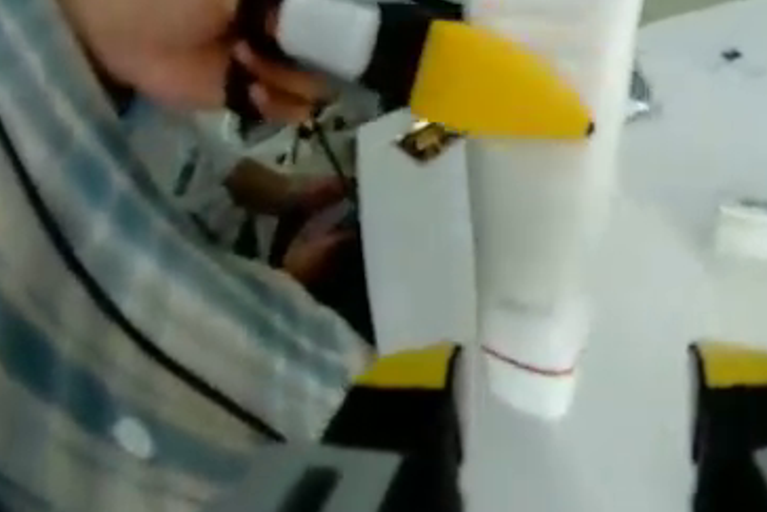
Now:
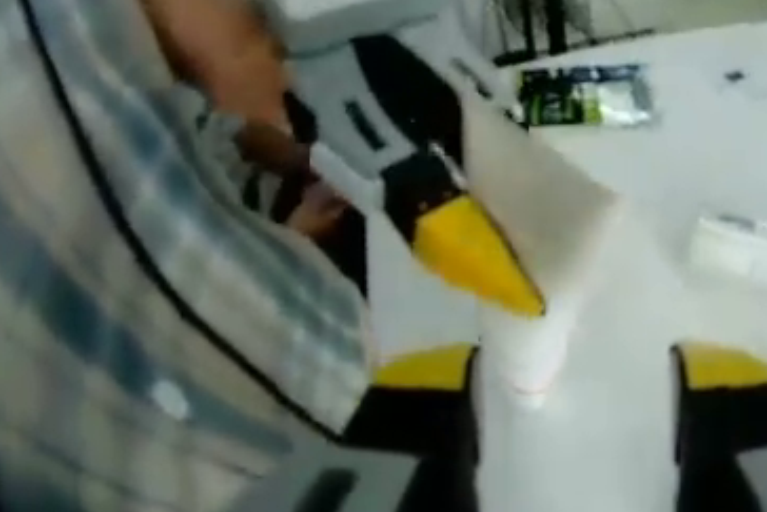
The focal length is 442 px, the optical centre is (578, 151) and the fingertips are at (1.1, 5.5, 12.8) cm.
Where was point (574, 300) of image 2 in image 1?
[584, 298]
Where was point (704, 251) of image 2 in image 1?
[729, 239]
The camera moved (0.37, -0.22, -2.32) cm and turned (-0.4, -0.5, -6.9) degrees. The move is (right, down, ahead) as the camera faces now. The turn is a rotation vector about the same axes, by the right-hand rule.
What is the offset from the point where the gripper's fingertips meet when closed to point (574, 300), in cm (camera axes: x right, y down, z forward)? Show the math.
Same point in image 1: (584, 298)
Lens distortion: small
Corrected for the turn = (584, 298) rotated by (0.4, 0.5, 6.9) degrees = (570, 294)
Parallax in y = 294 - 300 = -6 px, too small to triangulate
Depth ≈ 14.3 cm
Right of the camera ≈ -0.1 cm
Down from the camera ≈ 5.0 cm
From the fingertips = (right, down, depth) - fingertips = (-0.1, 5.0, 14.3) - (1.1, 5.5, 12.8) = (-1.2, -0.5, 1.5) cm
Is that point where the fingertips would close? no
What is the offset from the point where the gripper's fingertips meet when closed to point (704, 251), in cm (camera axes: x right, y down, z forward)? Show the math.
Same point in image 1: (729, 239)
Lens distortion: too large to triangulate
Depth ≈ 28.1 cm
Right of the camera ≈ 8.5 cm
Down from the camera ≈ 6.7 cm
From the fingertips = (right, down, depth) - fingertips = (8.5, 6.7, 28.1) - (1.1, 5.5, 12.8) = (7.4, 1.2, 15.3) cm
Is that point where the fingertips would close? no
